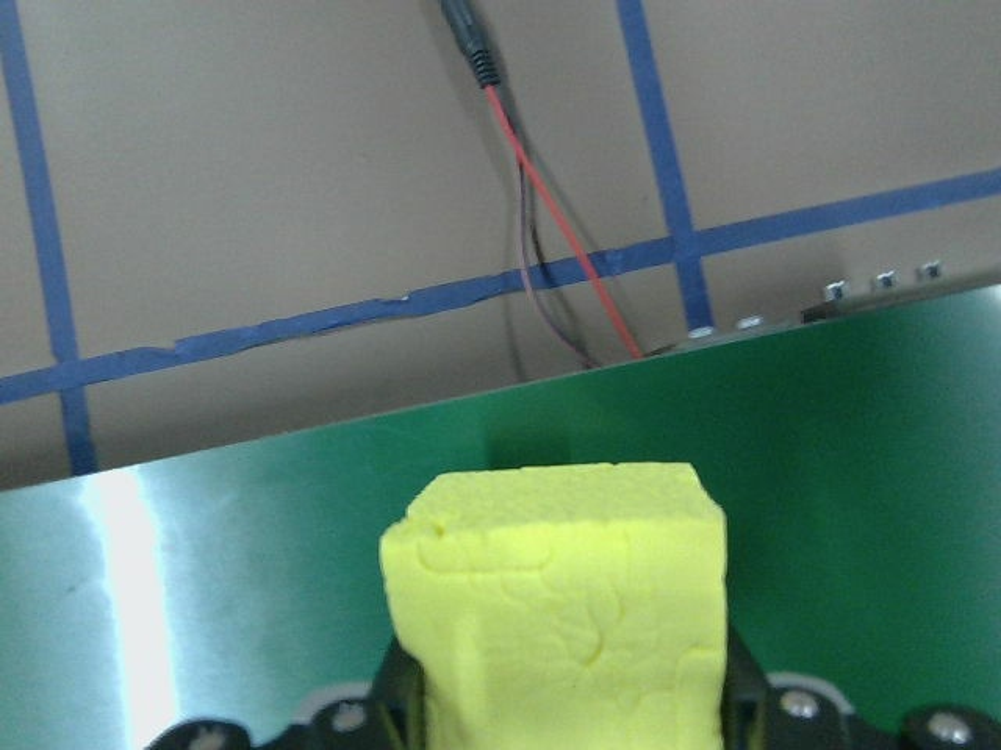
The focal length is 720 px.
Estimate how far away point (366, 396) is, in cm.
27.4
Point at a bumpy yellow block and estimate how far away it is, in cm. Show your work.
Location: (557, 600)
Opposite edges: (390, 607), (724, 607)
Size in the image = 724 - 390 = 334 px
Real size ≈ 5.9 cm
Depth = focal length * real size / size in the image = 720 * 5.9 / 334 = 12.7 cm
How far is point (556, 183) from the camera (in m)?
0.277
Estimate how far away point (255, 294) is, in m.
0.275
